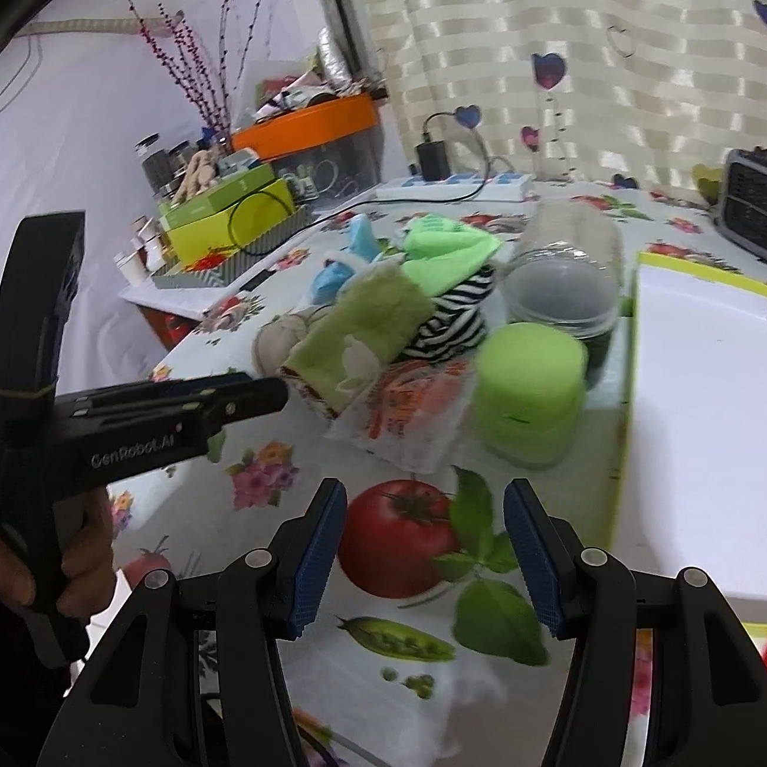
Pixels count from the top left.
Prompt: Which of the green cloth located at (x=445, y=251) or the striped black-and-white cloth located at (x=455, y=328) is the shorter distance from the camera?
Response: striped black-and-white cloth

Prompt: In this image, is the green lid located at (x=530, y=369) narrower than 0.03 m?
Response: nope

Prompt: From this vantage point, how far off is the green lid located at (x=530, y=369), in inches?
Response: 6.1

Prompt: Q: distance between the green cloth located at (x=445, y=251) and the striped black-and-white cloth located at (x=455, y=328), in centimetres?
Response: 9.6

